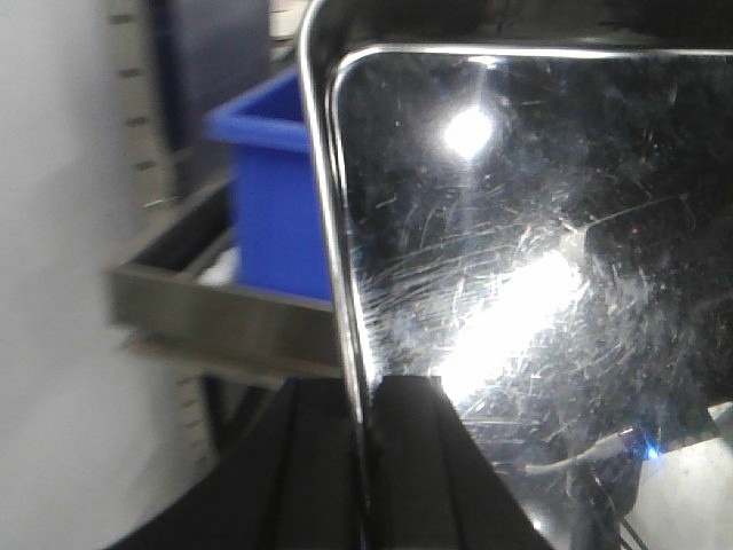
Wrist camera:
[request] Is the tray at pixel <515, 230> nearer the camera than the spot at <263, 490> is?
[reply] no
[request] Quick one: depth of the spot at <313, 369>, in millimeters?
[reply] 523
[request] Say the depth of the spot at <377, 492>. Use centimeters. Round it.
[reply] 8
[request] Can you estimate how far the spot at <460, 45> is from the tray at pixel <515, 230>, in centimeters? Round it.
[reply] 6
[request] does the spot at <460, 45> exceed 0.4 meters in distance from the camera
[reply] no
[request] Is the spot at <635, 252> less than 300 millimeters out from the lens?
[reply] yes
